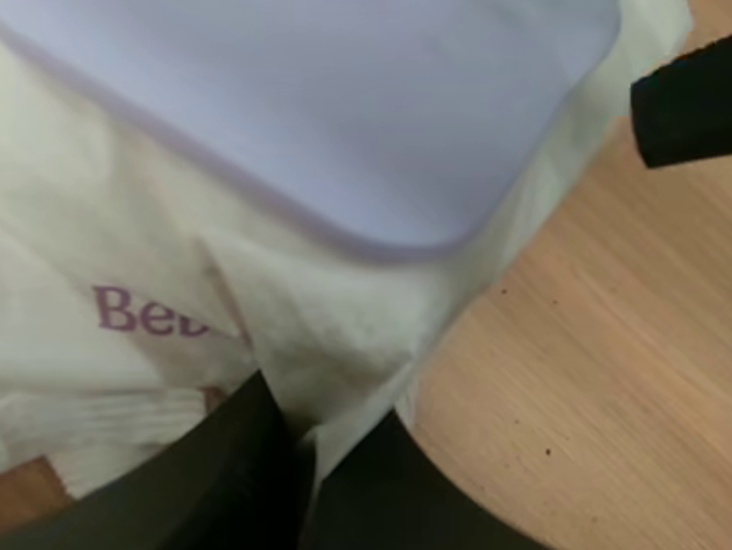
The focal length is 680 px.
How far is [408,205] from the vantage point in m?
0.080

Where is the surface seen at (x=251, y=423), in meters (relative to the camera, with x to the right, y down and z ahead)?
(-0.016, 0.021, 0.097)

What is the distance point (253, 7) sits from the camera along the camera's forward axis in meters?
0.085

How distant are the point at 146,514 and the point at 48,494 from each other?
0.211 ft

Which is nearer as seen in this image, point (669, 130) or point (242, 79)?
point (242, 79)

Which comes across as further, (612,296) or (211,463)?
(612,296)

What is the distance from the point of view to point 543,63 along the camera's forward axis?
0.100m

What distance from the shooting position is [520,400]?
171 millimetres

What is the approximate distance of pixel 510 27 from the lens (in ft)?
0.333

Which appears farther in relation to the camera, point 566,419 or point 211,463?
point 566,419

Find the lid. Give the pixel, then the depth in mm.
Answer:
(328, 11), 89 mm

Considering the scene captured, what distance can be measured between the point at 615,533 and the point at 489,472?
1.50 inches

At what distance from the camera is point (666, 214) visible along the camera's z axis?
0.232m

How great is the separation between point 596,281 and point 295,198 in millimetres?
148

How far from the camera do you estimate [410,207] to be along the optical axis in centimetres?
8.0

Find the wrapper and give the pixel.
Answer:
(277, 340)

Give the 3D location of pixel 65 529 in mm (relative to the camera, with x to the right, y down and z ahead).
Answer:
(-29, 25, 67)

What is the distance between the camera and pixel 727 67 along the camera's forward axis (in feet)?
0.337

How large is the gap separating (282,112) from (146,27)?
0.74 inches
